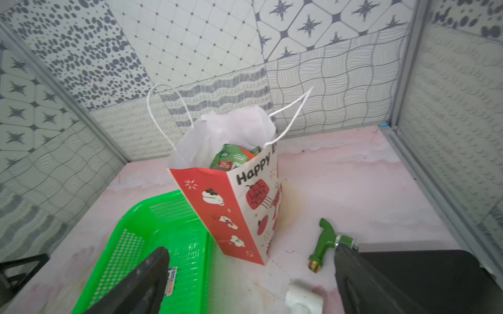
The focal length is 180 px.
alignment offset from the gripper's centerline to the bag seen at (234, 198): 0.023 m to the left, 0.086 m down.
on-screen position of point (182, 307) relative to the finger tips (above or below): Below.
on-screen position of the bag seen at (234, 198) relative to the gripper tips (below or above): Above.
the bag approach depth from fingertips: 0.144 m.
